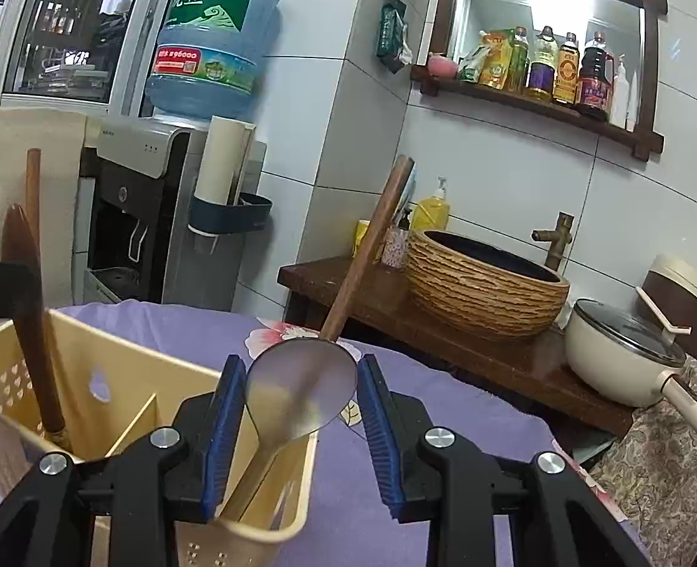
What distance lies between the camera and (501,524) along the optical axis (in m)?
0.274

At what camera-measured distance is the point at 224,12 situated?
2.072ft

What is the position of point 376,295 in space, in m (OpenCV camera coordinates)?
(0.060, 0.025, 0.809)

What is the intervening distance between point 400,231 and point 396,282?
0.166m

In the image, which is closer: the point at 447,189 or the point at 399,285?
the point at 399,285

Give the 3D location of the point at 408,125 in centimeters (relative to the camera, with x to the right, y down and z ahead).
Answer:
(19.6, -48.1, 110.6)

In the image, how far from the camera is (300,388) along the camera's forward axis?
120 mm

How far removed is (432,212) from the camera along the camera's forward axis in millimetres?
1048

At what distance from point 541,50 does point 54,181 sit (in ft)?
4.328

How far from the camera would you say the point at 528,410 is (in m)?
0.634

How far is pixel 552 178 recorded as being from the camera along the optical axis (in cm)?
93.8

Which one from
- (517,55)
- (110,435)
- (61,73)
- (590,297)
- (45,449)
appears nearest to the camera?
(45,449)

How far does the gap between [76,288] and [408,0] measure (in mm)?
1251

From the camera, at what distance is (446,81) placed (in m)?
0.946

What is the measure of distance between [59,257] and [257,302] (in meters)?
0.550

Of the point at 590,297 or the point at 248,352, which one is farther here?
the point at 590,297

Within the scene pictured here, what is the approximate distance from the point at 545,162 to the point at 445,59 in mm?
399

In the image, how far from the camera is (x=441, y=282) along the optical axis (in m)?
0.715

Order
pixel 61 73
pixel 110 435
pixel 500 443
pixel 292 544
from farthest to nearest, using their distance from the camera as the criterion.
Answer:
pixel 61 73 > pixel 500 443 > pixel 292 544 > pixel 110 435

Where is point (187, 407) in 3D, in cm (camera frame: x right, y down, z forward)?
(-4.1, 3.3, 9.0)

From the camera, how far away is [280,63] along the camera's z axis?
2.678ft

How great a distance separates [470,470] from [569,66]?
1.094 metres

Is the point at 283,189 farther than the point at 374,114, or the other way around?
the point at 374,114
